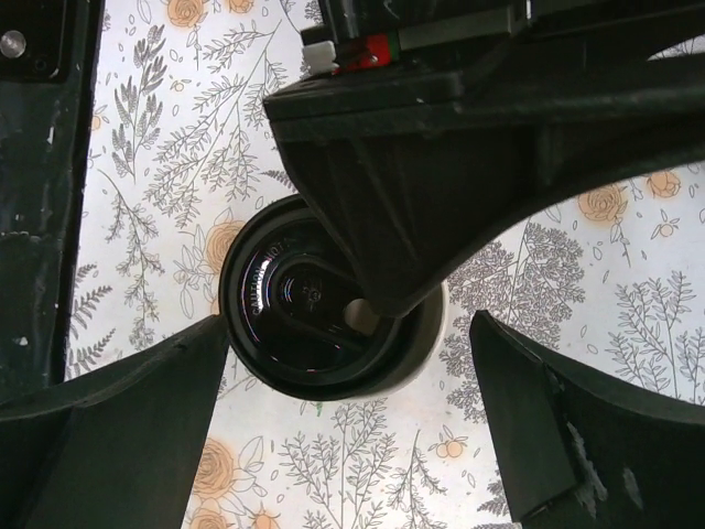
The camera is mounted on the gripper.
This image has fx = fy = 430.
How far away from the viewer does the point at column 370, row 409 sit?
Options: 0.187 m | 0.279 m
0.279 m
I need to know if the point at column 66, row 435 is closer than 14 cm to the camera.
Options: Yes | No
Yes
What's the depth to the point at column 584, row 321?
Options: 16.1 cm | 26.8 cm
26.8 cm
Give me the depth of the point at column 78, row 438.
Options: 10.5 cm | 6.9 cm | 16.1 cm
6.9 cm
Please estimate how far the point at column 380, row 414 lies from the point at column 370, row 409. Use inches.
0.3 in.
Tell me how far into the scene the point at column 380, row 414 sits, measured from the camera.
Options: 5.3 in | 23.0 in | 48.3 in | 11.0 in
11.0 in
